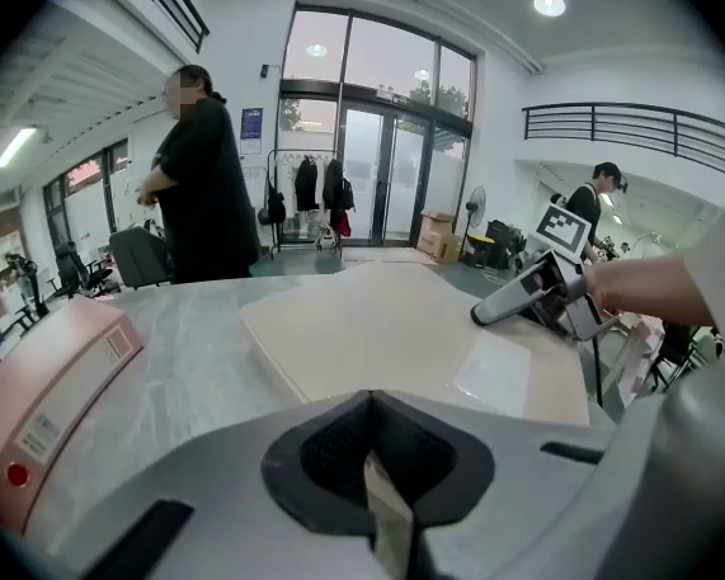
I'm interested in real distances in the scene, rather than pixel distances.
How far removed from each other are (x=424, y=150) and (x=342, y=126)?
4.942 ft

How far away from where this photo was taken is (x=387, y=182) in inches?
122.34

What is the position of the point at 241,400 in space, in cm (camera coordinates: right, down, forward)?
(-11.4, 10.3, 14.8)

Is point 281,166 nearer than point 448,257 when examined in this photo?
Yes

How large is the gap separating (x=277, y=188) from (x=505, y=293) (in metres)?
3.15

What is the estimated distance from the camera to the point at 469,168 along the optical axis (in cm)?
320.7

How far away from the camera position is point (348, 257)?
296.3cm

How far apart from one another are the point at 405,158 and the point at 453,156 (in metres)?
1.10

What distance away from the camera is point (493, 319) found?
17.1 cm

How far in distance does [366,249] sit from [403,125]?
2.31 m

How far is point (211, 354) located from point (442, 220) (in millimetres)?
3598

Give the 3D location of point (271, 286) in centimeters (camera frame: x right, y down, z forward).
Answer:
(-17.9, -0.8, 35.6)

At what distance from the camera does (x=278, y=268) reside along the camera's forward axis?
7.852 ft

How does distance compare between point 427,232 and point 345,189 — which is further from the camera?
point 427,232

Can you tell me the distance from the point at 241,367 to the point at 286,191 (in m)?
3.03

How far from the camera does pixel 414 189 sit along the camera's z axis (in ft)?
10.80

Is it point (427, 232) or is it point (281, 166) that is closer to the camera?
point (281, 166)

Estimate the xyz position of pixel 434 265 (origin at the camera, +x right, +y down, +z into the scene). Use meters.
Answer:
(1.157, -0.392, 2.953)

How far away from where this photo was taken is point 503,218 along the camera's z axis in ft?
12.13

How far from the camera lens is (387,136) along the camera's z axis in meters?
2.73

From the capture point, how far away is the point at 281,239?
303.4 centimetres
